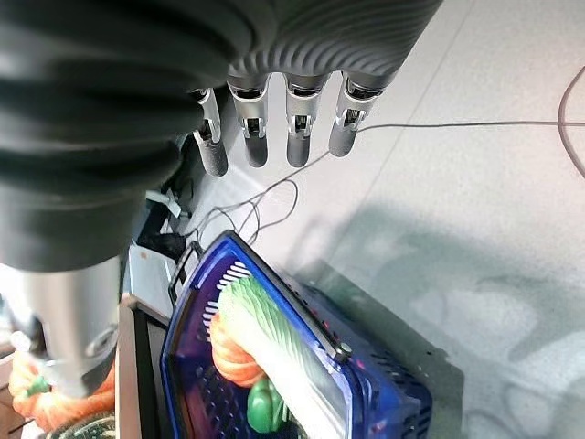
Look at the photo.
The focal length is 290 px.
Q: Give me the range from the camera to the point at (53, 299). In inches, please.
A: 2.4 inches
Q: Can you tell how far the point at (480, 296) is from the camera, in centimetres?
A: 55.2 centimetres
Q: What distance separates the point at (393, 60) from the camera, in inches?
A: 3.4 inches
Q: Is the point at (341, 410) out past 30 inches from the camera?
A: no
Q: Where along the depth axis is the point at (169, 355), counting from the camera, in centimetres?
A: 61.4 centimetres
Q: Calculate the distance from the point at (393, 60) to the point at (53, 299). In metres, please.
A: 0.106 metres
